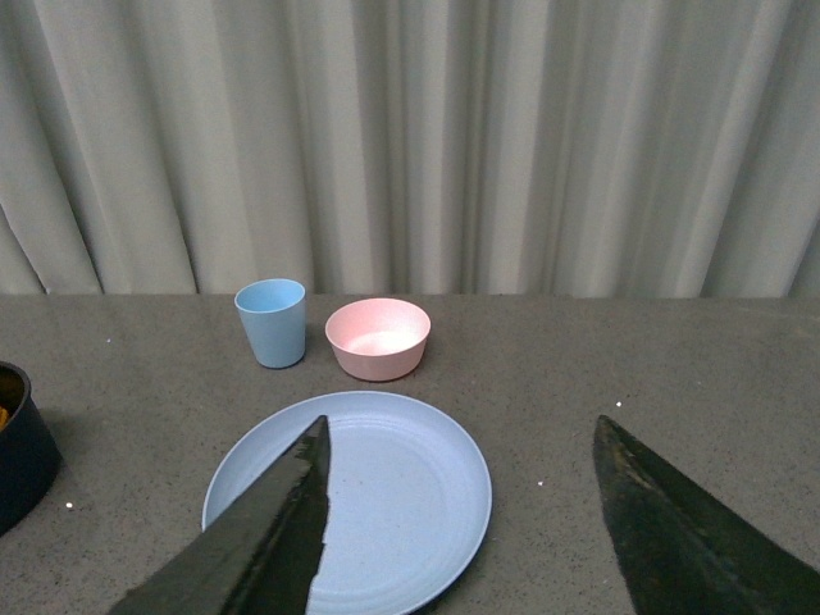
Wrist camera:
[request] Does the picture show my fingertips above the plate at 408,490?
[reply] yes
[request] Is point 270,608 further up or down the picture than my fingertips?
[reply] down
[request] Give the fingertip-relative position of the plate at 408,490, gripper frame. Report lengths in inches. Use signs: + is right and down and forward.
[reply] -0.4, +10.5, +8.5
